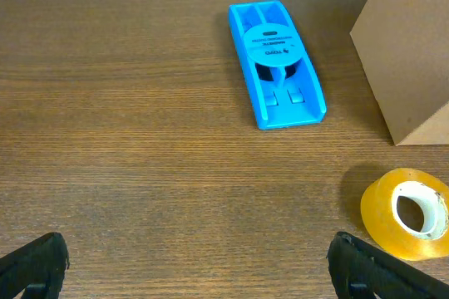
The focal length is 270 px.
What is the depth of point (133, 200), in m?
0.198
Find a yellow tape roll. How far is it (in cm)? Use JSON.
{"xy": [436, 242], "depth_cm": 15.9}
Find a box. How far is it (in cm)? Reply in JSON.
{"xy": [408, 33], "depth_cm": 19.5}
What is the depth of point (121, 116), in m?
0.234
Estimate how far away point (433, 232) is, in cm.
16.4
